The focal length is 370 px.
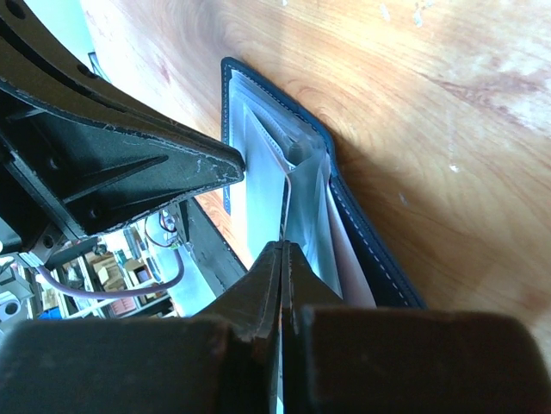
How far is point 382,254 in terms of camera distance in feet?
0.416

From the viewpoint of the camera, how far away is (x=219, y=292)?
39.6cm

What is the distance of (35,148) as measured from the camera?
151mm

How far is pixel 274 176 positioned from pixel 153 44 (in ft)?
0.661

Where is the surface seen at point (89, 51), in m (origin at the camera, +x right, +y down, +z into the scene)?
(-0.310, -0.259, 0.614)

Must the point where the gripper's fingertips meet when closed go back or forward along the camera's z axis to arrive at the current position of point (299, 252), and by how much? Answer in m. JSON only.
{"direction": "back", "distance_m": 0.024}

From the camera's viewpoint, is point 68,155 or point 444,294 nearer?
point 444,294

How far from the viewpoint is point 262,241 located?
19.3cm

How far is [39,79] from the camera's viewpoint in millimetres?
140

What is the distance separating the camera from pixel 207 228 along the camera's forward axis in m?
0.349

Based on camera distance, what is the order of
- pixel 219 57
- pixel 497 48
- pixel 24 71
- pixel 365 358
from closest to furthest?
pixel 365 358 < pixel 497 48 < pixel 24 71 < pixel 219 57

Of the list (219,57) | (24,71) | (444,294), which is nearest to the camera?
(444,294)

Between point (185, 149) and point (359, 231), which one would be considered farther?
point (185, 149)

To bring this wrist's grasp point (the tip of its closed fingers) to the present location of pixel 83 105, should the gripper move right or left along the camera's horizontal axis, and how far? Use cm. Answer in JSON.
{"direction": "left", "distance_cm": 7.3}

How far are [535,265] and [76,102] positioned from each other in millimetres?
162

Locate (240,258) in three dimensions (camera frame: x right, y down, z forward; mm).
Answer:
(-28, 41, 300)

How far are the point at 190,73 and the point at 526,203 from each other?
0.215m

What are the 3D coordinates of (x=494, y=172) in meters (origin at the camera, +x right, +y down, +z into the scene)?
(0.053, -0.008, 0.087)

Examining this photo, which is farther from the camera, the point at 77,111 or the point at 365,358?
the point at 77,111

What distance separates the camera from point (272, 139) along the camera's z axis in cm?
14.9

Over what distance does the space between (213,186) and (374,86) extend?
0.315 ft

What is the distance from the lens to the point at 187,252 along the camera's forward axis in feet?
1.519

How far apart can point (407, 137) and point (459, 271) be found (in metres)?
0.042

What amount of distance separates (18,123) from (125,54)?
11.35 inches

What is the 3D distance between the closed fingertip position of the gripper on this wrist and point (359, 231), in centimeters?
3.9

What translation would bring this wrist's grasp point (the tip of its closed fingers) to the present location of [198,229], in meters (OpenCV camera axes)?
(-0.075, 0.006, 0.232)

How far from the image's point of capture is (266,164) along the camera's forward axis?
160 millimetres
